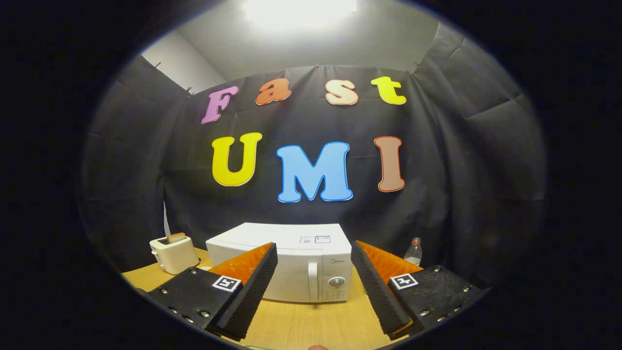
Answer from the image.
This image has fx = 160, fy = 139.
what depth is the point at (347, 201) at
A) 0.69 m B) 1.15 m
A
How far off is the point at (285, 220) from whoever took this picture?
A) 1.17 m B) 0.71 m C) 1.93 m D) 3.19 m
B
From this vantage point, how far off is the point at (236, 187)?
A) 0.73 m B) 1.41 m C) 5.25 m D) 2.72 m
A
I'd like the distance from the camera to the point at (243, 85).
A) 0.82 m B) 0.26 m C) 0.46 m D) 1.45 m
A
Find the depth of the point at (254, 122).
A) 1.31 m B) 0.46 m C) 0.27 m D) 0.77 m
D
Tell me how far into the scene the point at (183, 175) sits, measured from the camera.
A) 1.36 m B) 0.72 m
B
